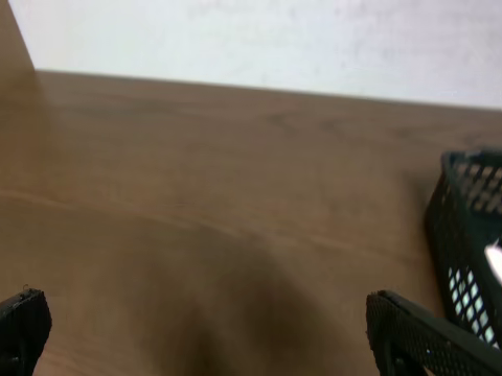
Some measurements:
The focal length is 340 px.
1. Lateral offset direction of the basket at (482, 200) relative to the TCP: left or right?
In this image, the basket at (482, 200) sits on the gripper's right.
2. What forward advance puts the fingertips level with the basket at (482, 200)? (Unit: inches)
The fingertips would draw level with the basket at (482, 200) after a forward move of 10.4 inches.
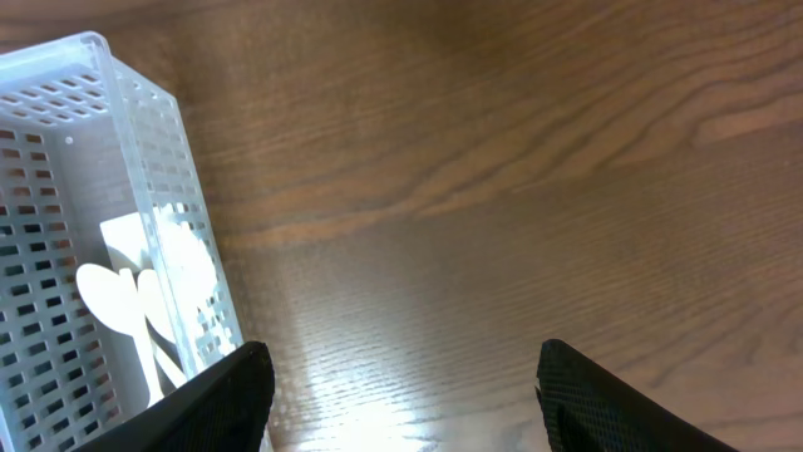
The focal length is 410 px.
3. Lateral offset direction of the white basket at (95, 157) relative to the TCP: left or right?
In this image, the white basket sits on the gripper's left.
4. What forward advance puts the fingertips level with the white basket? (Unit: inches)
The fingertips would draw level with the white basket after a forward move of 9.3 inches.
